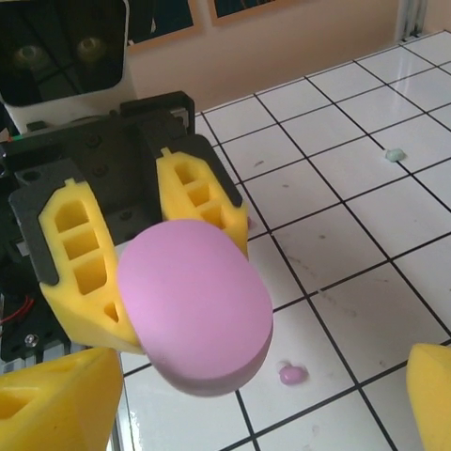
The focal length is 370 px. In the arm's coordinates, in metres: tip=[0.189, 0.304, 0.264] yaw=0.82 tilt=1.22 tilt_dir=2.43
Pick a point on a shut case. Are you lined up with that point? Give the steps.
Shut case: at (194, 314)
Where the gripper would land if lowered straight down: below the image
Error right in the image ≈ -0.019 m
Error up in the image ≈ 0.015 m
Image right, in the arm's axes = (cos(yaw), sin(yaw)) = (cos(0.82), sin(0.82)) = (0.682, 0.731)
Image up, in the arm's axes = (-sin(yaw), cos(yaw)) = (-0.731, 0.682)
Move = error right × image right + error up × image up = -0.019 × (0.682, 0.731) + 0.015 × (-0.731, 0.682) = (-0.024, -0.004) m
Target = tip + move = (0.189, 0.304) + (-0.024, -0.004) = (0.165, 0.300) m
Length of the move = √((-0.024)² + (-0.004)²) = 0.024 m
Lined up (within 0.02 m)? 0.024 ≥ 0.02, so no
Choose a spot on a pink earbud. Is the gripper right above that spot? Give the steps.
Pink earbud: at (292, 374)
Where the gripper would land if lowered straight down: below the image
Error right in the image ≈ -0.002 m
Error up in the image ≈ 0.093 m
Image right, in the arm's axes = (cos(yaw), sin(yaw)) = (cos(0.82), sin(0.82)) = (0.682, 0.731)
Image up, in the arm's axes = (-sin(yaw), cos(yaw)) = (-0.731, 0.682)
Move = error right × image right + error up × image up = -0.002 × (0.682, 0.731) + 0.093 × (-0.731, 0.682) = (-0.069, 0.062) m
Target = tip + move = (0.189, 0.304) + (-0.069, 0.062) = (0.120, 0.366) m
Length of the move = √((-0.069)² + 0.062²) = 0.093 m
Lined up (within 0.02 m)? 0.093 ≥ 0.02, so no
